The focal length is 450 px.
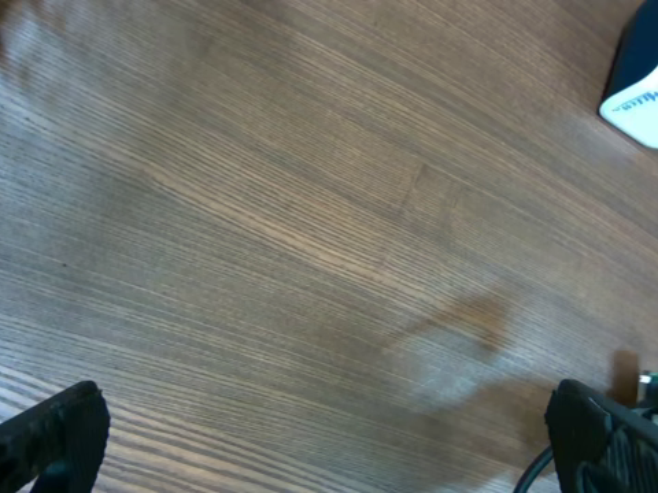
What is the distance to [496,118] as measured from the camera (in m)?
0.348

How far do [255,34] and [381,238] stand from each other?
0.159 m

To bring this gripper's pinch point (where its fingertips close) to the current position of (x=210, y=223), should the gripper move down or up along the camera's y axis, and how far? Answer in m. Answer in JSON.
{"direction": "up", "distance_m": 0.048}

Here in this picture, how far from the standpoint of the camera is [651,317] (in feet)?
1.298

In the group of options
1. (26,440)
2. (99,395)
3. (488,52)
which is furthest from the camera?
(488,52)

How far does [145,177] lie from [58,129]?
0.053 m

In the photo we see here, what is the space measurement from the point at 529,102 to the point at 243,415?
0.322 metres

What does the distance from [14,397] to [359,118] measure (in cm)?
26.6

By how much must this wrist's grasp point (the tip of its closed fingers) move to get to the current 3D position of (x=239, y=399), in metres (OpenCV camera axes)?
(-0.055, 0.061, 0.180)

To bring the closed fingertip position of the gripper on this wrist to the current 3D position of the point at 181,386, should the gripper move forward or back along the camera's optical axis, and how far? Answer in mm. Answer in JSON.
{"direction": "forward", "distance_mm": 169}

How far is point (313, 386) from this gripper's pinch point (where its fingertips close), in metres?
0.204

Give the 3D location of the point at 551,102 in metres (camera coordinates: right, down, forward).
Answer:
(0.185, -0.120, 0.367)

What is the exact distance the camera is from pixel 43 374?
0.241 meters

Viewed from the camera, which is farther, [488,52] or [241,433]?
[488,52]

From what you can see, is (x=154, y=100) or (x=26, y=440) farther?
(x=154, y=100)

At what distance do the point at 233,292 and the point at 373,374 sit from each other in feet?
0.365

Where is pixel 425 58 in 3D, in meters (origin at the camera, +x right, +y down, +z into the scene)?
(0.072, -0.140, 0.329)

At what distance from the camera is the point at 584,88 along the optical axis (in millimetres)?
380

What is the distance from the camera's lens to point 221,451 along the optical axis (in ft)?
0.887

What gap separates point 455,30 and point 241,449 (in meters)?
0.335

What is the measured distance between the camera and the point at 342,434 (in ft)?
0.969

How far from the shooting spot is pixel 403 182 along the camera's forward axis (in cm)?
31.8

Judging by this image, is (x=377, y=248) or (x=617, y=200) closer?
(x=377, y=248)

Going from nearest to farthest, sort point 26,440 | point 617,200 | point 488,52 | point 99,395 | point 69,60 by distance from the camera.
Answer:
point 26,440
point 99,395
point 69,60
point 488,52
point 617,200

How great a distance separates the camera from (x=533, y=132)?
1.180ft

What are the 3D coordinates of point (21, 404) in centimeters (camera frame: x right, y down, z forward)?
(-16.6, 8.6, 23.8)

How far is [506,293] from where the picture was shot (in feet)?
1.127
